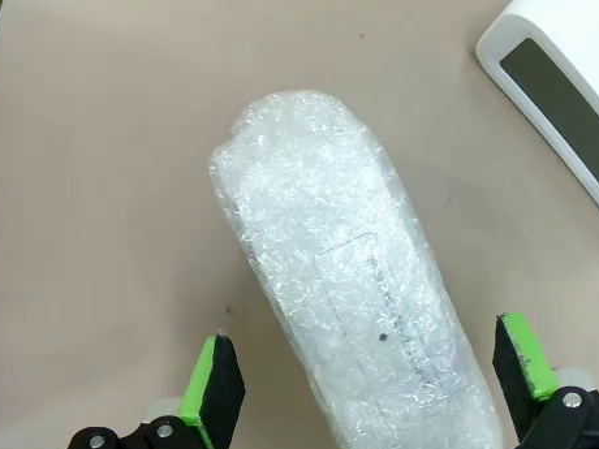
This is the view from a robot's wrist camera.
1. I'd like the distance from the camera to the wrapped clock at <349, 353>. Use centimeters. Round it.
15 cm
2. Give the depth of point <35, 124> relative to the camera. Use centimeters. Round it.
23 cm
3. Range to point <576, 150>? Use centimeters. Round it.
19 cm
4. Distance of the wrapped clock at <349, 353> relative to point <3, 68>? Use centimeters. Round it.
25 cm
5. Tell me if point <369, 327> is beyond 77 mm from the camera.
yes
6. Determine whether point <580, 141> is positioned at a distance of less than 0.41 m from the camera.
yes
